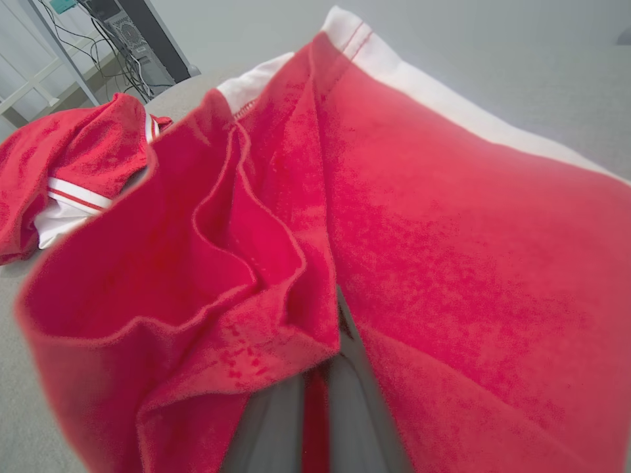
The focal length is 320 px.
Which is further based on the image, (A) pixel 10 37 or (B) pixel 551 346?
(A) pixel 10 37

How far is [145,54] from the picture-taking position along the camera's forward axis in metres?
1.15

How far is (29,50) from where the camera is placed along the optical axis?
1.59 meters

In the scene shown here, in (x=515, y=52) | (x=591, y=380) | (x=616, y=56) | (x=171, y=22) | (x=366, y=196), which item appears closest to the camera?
(x=591, y=380)

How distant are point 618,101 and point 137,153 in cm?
36.8

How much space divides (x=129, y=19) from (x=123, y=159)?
1090 mm

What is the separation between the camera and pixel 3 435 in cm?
18.7

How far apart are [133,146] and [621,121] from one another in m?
0.37

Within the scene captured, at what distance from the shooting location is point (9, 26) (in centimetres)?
150.8

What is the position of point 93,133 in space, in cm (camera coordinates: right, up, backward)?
(-19.9, 9.3, -28.4)

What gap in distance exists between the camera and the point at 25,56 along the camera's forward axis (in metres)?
1.59

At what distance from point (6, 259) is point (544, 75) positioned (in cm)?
47.4

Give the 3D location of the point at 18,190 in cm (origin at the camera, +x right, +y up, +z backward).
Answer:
(-26.1, 4.0, -27.5)

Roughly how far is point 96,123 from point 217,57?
2.203 ft

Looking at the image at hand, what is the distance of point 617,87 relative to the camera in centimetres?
19.3

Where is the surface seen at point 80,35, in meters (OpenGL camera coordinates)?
(-0.935, 0.801, -1.242)

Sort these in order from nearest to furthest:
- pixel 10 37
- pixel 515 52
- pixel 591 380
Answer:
pixel 591 380 < pixel 515 52 < pixel 10 37

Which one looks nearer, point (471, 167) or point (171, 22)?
point (471, 167)

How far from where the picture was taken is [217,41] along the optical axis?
31.33 inches

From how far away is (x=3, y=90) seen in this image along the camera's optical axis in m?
1.57

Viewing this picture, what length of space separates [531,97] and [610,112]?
0.145ft

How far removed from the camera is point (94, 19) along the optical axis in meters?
1.05

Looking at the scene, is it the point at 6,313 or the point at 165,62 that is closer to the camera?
the point at 6,313
